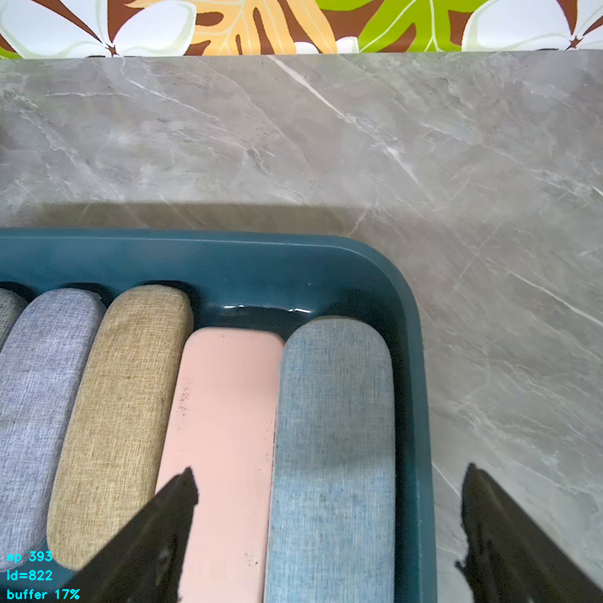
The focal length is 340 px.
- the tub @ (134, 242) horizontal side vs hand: left
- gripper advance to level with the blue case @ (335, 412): 0.062 metres
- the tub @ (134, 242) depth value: 0.209 metres
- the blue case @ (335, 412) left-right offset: right: 0.006 metres
